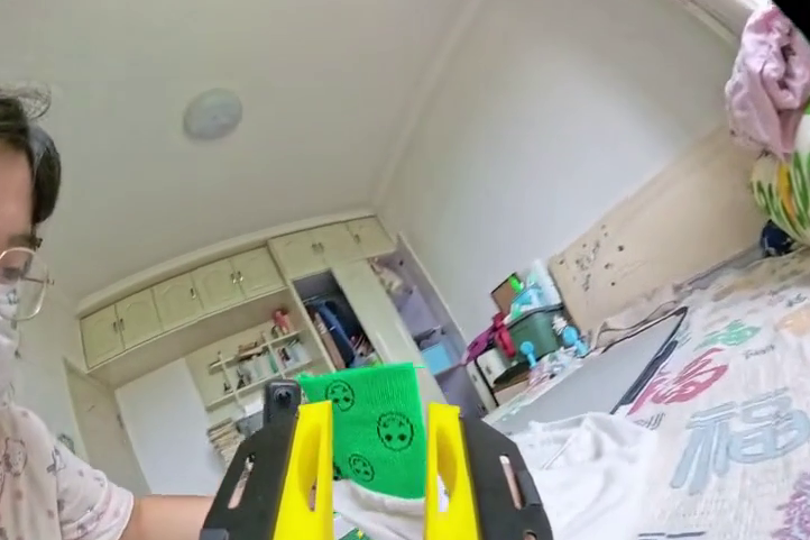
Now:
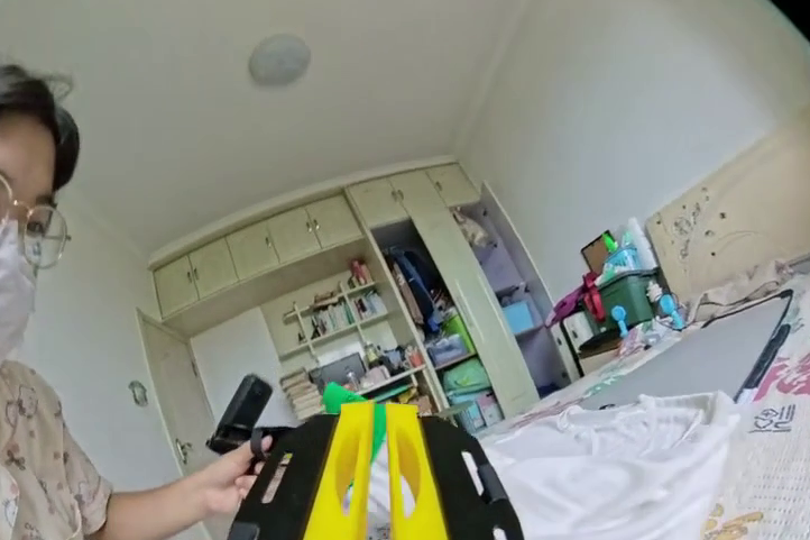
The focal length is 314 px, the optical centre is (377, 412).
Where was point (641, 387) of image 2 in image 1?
[537, 414]
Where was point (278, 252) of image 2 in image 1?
[203, 302]
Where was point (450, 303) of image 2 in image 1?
[370, 349]
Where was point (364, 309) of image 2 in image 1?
[287, 358]
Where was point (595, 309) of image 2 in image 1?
[505, 345]
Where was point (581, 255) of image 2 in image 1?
[491, 297]
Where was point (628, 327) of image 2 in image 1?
[537, 359]
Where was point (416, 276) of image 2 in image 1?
[337, 325]
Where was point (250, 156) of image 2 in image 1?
[179, 206]
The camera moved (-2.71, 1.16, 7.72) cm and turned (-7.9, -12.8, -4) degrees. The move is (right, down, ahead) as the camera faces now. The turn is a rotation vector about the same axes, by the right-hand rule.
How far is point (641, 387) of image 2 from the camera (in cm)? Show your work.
Match in image 1: (537, 414)
Lens distortion: too large to triangulate
Depth by eye ≈ 53.9 cm
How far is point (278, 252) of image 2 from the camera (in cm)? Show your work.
Match in image 1: (203, 302)
Lens distortion: too large to triangulate
Depth by eye ≈ 282.8 cm
